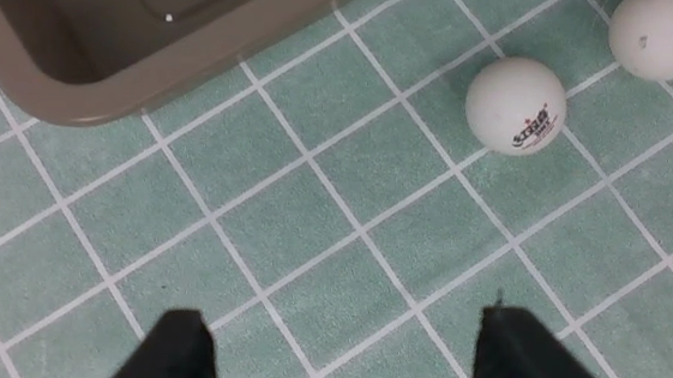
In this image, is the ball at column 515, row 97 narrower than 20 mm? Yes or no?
no
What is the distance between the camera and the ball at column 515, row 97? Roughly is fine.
approx. 42 cm
